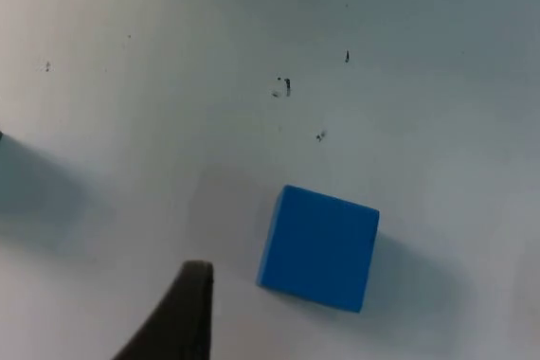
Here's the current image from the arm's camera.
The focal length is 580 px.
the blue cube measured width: 5 cm.
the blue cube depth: 28 cm.
